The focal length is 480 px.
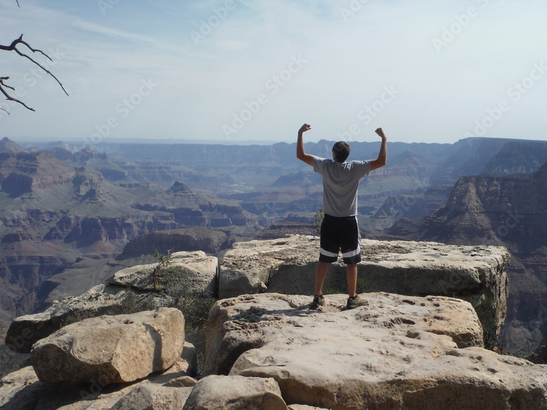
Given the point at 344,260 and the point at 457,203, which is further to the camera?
the point at 457,203

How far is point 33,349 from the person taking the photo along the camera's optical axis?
4549 millimetres

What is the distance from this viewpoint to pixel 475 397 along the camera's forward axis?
3497 millimetres

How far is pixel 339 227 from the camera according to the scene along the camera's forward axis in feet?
17.5

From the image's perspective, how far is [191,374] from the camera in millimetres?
5222

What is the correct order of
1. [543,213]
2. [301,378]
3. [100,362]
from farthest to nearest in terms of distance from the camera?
[543,213], [100,362], [301,378]

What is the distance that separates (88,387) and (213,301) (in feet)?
8.97

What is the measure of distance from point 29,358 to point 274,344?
2.23 metres

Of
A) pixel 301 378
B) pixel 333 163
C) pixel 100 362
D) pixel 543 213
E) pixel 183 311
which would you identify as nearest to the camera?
pixel 301 378

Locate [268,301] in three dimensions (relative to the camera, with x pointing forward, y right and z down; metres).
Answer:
(5.73, -0.06, 1.15)

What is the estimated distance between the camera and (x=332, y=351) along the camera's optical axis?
162 inches

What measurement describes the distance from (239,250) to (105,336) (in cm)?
436

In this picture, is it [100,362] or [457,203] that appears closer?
[100,362]

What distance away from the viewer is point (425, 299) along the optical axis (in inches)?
224

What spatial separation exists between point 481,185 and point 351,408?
72998 mm

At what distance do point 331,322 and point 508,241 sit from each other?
210 ft

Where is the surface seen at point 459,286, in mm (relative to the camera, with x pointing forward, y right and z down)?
(6927, 2746, 1208)

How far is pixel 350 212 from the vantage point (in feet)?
17.4

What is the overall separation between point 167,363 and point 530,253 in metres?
61.9

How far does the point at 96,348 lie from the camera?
14.5 ft

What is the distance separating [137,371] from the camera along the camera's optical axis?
15.0 ft

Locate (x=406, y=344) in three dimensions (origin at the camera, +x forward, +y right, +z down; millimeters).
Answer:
(4343, 1220, 1281)

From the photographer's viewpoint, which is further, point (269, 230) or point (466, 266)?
point (269, 230)
